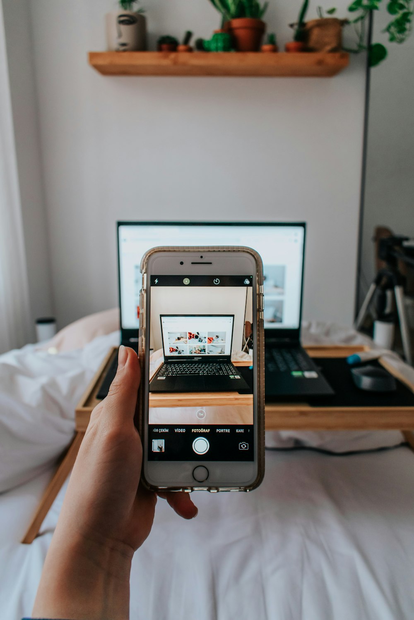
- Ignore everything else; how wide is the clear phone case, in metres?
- Somewhere near 0.081 meters.
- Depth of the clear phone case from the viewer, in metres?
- The camera is 0.374 meters from the clear phone case.
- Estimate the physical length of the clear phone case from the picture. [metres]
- Somewhere around 0.162 meters.
